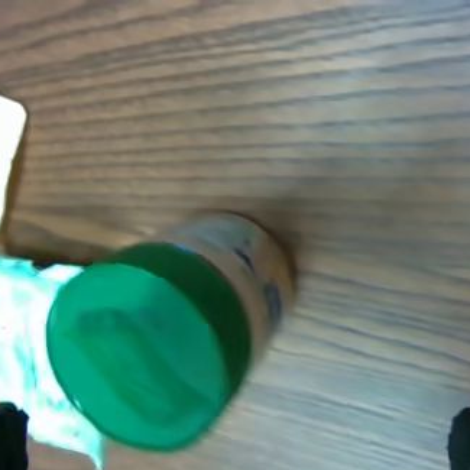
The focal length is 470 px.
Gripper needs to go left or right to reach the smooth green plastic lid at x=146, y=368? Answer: left
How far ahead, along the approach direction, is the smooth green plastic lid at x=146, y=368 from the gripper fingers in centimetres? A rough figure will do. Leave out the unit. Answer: 4
